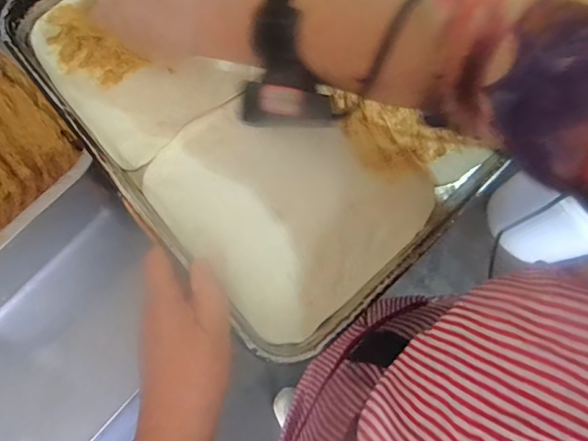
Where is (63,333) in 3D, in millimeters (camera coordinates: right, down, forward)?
(-257, 122, 504)

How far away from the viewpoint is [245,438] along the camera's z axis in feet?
2.793

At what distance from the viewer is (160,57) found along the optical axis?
0.336 meters

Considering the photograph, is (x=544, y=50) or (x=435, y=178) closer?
(x=544, y=50)

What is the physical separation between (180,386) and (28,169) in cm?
35.0

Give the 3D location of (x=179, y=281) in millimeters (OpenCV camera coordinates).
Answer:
(-80, 40, 314)

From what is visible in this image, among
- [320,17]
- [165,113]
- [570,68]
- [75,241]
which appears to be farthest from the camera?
[75,241]

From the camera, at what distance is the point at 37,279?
50.8cm

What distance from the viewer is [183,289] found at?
1.022ft

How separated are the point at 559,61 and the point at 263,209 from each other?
0.224 metres

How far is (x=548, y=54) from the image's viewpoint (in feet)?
0.744

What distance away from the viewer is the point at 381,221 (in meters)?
0.381

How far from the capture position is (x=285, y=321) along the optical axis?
13.65 inches

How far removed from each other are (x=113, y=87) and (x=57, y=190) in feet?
0.340

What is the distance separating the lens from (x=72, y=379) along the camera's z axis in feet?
1.638

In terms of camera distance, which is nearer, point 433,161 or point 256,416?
point 433,161

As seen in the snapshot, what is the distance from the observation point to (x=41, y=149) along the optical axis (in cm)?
50.4

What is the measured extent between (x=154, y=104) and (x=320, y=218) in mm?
175

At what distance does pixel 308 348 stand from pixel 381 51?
0.665ft

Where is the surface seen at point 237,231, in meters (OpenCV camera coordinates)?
(-0.047, 0.007, 0.363)

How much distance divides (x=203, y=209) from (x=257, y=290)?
7.6cm

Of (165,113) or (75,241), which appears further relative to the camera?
(75,241)

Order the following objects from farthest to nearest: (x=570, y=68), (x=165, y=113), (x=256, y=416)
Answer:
(x=256, y=416) → (x=165, y=113) → (x=570, y=68)
